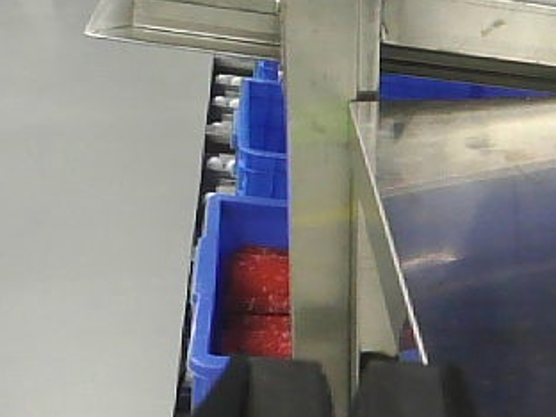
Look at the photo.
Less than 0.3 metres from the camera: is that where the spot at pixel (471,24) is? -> no
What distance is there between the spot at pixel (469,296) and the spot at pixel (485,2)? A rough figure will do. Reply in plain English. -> The estimated distance from the spot at pixel (485,2) to the spot at pixel (469,296) is 0.28 metres.
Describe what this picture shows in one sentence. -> Blue plastic bins, one with red items inside, sit on a roller conveyor partly hidden behind a metal post and panel, with dark gripper tips at the bottom edge.
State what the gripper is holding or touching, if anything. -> Nothing that can be seen
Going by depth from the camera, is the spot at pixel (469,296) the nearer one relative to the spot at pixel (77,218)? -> yes
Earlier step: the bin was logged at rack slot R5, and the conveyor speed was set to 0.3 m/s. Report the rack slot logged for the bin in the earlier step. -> R5
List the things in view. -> Blue bins, red items, rollers, metal post, metal panel, grey surface, dark gripper tips
